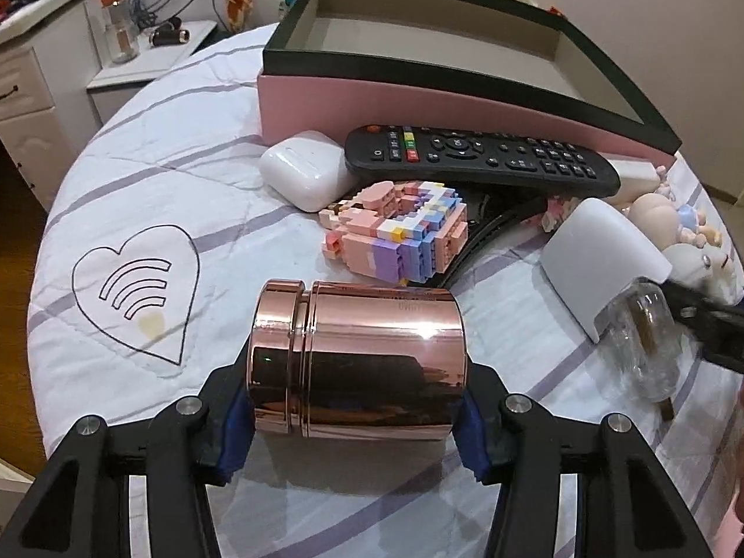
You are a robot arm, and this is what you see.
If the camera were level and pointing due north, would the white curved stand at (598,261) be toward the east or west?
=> East
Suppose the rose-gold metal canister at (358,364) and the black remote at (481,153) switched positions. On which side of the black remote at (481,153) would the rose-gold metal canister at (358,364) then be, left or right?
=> Right
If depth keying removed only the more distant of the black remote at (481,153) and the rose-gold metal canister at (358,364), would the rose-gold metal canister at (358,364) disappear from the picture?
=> No
